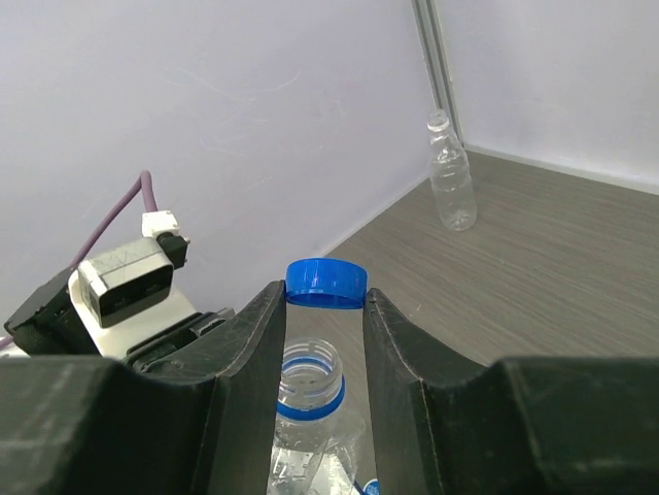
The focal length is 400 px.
[request] Compared with the bottle at [449, 164], which side edge of the frame is the dark blue cap at [319, 283] closer to, right or left?
[reply] left
[request] If we keep only the pixel columns to the right of the dark blue cap at [319, 283]'s center, is the bottle at [449, 164]'s center kept?
[reply] yes
[request] If the camera moved only as far as the dark blue cap at [319, 283] is away, would it still fall short of the bottle at [449, 164]?
[reply] yes
[request] If a slot were just wide enough for the dark blue cap at [319, 283] to pass through, could the bottle at [449, 164] pass through it too?
[reply] no
[request] Would a computed width ratio of the bottle at [449, 164] over the dark blue cap at [319, 283] above one be a mistake?
[reply] no
